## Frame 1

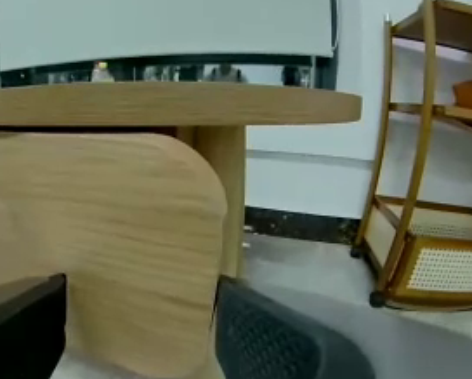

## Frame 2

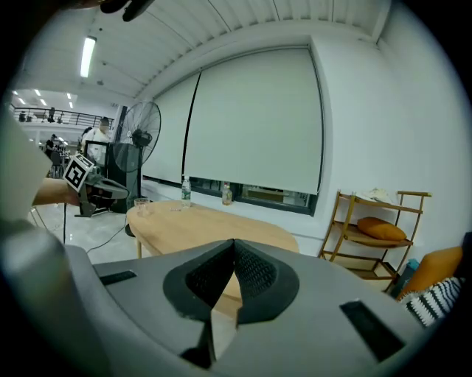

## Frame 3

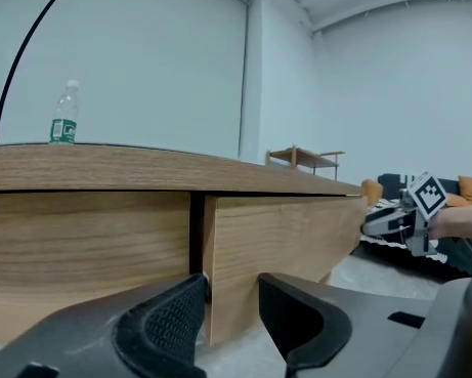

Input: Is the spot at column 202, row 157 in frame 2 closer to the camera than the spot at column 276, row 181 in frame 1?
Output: nope
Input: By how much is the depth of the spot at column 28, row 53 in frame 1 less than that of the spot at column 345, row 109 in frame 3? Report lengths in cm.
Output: 51.7 cm
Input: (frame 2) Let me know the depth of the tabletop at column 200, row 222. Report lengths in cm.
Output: 57.0 cm
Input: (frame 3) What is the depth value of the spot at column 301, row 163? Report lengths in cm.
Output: 131.3 cm
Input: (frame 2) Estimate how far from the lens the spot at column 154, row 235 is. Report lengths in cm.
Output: 37.6 cm
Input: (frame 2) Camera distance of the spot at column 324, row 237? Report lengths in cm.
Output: 72.4 cm
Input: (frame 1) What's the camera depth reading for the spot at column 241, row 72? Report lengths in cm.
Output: 105.4 cm
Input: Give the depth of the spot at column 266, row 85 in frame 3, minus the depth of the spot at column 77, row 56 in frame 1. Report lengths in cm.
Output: 17.2 cm
